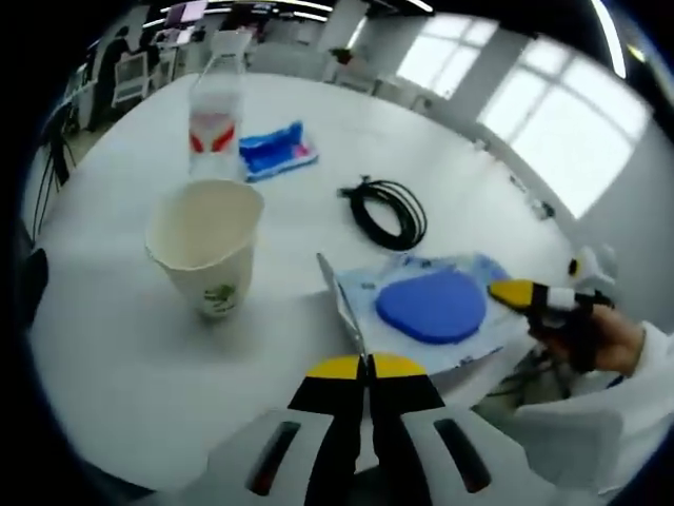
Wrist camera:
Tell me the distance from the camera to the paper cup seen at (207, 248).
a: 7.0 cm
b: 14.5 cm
b
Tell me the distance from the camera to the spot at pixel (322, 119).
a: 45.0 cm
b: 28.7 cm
a
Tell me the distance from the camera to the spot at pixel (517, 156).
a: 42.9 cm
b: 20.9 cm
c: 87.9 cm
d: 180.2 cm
d
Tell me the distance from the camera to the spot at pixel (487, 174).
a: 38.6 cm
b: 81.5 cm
b
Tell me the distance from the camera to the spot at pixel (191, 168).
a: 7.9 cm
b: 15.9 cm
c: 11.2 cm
b
